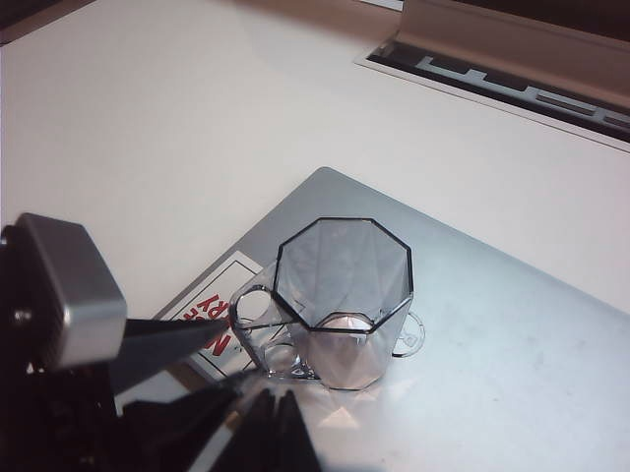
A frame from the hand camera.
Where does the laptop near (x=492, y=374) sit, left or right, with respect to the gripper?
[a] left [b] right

[b]

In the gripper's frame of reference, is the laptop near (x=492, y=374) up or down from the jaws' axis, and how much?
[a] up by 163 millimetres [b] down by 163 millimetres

[b]

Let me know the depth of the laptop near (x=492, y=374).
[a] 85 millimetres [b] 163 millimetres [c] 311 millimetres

[c]

